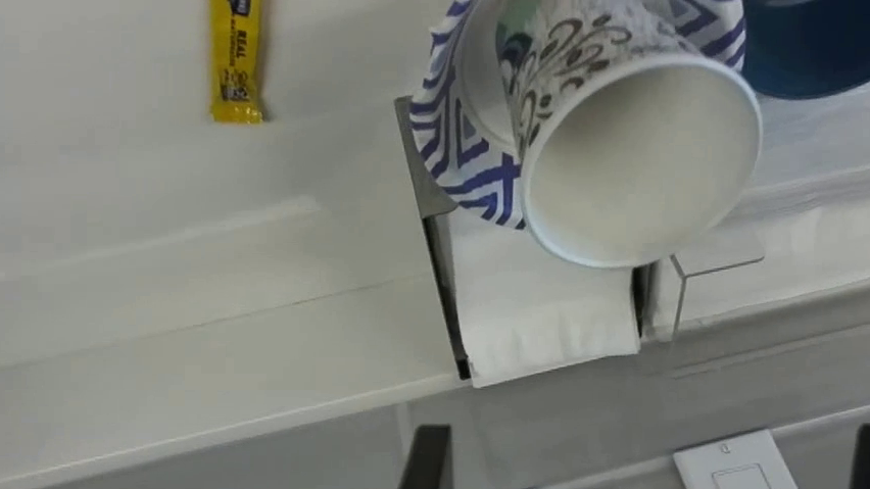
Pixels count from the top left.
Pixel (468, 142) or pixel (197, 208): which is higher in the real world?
pixel (468, 142)
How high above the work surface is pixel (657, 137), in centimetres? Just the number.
19.9
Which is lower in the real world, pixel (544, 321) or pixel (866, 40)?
pixel (866, 40)
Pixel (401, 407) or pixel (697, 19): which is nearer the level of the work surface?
pixel (401, 407)
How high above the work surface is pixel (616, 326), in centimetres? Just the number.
11.6
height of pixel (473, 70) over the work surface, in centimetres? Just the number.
12.0
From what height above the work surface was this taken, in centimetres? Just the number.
41.4
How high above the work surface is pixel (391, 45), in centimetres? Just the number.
0.0
